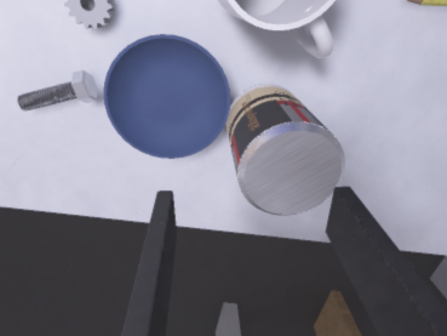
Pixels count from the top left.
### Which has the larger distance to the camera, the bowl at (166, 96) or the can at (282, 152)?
It's the bowl.

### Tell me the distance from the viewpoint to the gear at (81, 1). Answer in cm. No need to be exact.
The depth is 23 cm.

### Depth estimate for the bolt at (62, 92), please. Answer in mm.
About 261 mm.

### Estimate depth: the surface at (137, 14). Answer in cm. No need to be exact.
Somewhere near 25 cm.

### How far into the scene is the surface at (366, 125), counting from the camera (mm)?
It's roughly 319 mm from the lens.

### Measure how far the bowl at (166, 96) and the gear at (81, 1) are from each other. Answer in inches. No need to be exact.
roughly 4 in

